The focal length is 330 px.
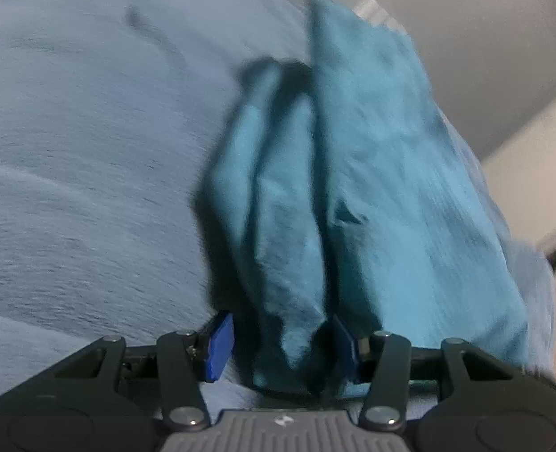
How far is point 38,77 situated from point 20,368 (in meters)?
0.183

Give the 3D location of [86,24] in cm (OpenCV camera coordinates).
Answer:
(-17.4, -18.5, 22.1)

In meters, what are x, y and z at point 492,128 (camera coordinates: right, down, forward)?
(1.740, -0.820, 2.204)

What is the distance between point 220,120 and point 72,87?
4.96 inches

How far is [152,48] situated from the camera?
0.259 m

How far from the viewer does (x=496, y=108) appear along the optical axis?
81.09 inches

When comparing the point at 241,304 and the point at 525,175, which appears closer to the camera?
the point at 241,304

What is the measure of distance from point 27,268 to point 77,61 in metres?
0.170

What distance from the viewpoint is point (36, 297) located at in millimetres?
110

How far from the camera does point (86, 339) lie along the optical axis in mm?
115

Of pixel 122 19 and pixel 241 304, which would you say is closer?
pixel 241 304

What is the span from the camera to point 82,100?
181 mm

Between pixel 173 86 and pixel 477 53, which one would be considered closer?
pixel 173 86

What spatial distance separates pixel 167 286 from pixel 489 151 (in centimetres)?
302.0

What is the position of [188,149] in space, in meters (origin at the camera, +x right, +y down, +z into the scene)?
(-0.063, -0.054, 0.223)

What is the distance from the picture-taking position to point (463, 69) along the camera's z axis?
1.796m

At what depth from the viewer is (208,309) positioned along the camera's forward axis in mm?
162

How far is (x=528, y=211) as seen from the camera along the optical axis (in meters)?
2.007

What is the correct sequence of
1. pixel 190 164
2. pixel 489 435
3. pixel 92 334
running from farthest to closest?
pixel 190 164
pixel 92 334
pixel 489 435

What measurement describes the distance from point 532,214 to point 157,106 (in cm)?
266.5

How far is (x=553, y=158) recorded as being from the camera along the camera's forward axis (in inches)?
76.22

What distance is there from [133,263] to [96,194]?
0.148ft

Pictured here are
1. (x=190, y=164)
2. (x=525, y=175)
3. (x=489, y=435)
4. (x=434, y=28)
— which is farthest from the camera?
(x=525, y=175)
